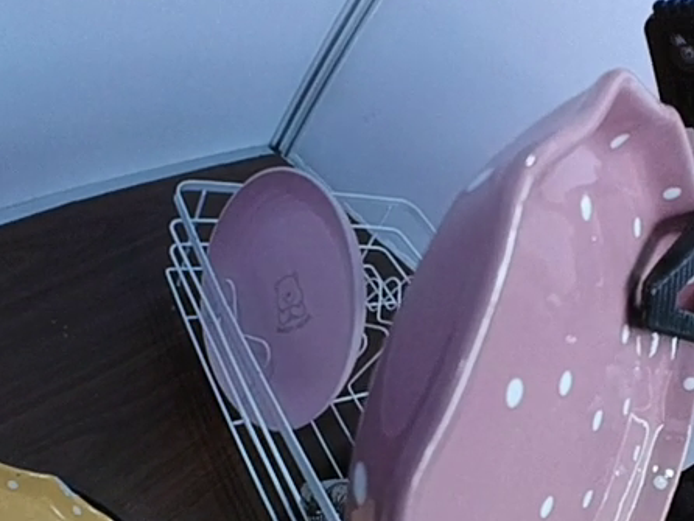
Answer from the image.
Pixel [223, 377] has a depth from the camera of 41.6 centimetres.
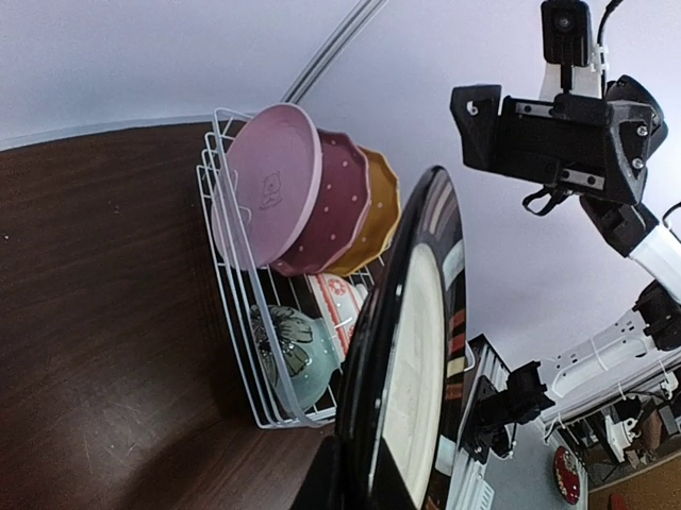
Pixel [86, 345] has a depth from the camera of 26.7 centimetres.
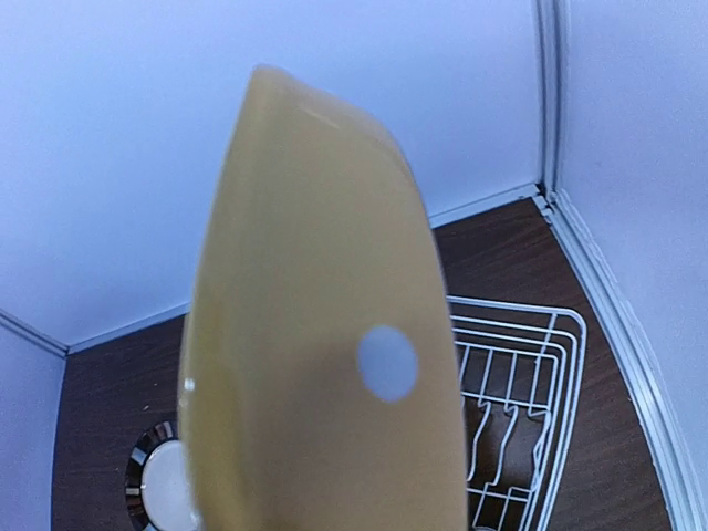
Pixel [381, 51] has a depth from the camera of 38.0 centimetres.
